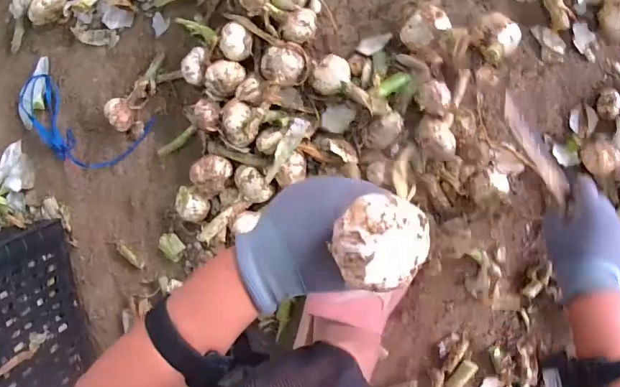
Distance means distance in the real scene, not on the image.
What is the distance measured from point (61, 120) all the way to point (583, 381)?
747 millimetres

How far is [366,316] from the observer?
0.481m

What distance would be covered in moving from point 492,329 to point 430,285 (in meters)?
0.109

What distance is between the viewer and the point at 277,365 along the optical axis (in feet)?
0.922

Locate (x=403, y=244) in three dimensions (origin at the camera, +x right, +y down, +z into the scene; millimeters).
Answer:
(58, 32, 270)

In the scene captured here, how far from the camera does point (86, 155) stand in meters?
0.588

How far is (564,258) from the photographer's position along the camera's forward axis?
381 millimetres

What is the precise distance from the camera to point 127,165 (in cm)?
58.4

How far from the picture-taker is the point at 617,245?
14.20 inches

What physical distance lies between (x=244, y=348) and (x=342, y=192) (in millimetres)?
149

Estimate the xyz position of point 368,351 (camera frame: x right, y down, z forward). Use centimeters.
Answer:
(6.3, 17.6, 46.8)

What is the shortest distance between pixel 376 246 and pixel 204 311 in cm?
13.8

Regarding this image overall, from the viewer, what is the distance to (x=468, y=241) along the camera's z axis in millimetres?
483

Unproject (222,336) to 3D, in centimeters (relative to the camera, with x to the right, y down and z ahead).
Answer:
(-6.7, 10.1, 30.9)

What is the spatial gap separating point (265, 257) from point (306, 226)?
36 millimetres

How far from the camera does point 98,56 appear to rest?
1.898ft

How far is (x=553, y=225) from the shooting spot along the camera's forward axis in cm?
39.5
